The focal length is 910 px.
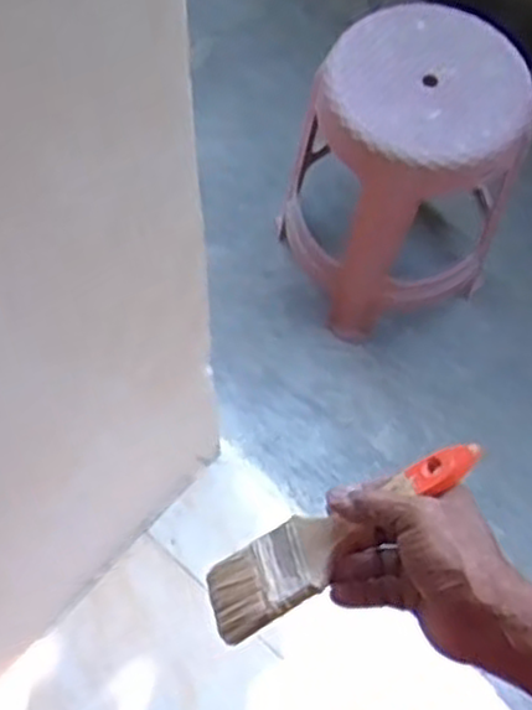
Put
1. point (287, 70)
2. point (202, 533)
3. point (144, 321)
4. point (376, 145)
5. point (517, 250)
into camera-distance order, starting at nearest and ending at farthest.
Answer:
point (144, 321)
point (376, 145)
point (202, 533)
point (517, 250)
point (287, 70)

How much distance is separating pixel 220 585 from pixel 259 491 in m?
0.93

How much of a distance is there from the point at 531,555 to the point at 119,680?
2.261ft

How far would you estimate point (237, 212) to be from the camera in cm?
177.0

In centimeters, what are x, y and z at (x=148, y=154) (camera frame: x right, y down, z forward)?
(-9.8, -16.7, 75.9)

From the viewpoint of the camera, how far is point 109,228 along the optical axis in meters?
0.80

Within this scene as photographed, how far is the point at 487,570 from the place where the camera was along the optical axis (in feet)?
1.70

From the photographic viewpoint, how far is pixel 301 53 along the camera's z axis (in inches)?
77.32

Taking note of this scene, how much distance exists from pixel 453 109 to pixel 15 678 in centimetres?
107.5

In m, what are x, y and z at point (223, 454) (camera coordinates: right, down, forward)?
(-0.072, 0.170, 1.546)

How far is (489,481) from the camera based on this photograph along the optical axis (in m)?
1.53

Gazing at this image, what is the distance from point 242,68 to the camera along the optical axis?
6.446 ft

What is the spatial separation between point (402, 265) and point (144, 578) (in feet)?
2.34

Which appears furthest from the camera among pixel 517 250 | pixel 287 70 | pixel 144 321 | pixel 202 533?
pixel 287 70

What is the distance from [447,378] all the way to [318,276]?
0.944 ft

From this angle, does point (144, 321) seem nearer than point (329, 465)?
Yes

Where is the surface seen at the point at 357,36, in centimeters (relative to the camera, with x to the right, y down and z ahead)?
(13.7, -47.5, 137.8)

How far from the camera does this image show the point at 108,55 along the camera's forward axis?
646 millimetres

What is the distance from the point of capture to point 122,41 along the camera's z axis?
647 millimetres

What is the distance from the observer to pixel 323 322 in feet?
5.45

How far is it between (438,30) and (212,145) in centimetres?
66.0

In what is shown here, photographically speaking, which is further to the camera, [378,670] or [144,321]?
[378,670]

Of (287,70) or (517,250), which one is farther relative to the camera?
(287,70)
